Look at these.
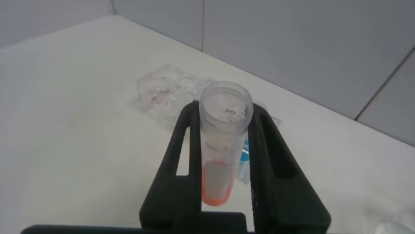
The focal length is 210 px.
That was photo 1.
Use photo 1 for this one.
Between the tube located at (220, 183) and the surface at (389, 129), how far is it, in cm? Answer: about 41.2 cm
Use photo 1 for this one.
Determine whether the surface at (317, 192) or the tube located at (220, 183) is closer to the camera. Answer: the tube located at (220, 183)
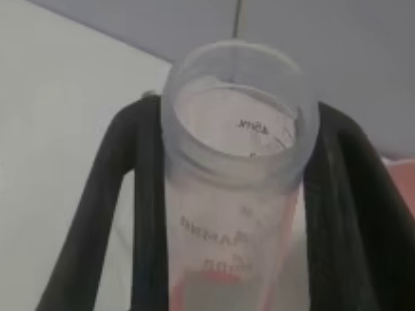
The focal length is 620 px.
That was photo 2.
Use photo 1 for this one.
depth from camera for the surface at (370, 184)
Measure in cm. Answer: about 32.5 cm
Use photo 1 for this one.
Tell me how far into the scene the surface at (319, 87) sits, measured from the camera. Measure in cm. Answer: about 42.7 cm
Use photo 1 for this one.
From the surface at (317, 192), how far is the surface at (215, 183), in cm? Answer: about 24.1 cm
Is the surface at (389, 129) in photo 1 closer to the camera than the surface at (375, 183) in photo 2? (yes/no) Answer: no
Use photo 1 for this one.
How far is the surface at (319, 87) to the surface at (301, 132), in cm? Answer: about 11.2 cm
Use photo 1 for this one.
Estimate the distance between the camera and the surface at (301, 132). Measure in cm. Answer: about 39.3 cm
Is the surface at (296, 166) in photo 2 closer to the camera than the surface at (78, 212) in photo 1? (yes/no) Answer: yes
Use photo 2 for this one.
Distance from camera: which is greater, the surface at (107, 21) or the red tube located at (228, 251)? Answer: the surface at (107, 21)
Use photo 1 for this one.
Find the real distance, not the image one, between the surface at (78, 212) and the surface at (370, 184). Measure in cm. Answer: about 42.9 cm
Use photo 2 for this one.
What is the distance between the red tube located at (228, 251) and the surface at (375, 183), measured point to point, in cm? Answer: about 3.5 cm
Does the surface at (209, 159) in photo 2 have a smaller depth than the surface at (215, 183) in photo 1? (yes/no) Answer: yes
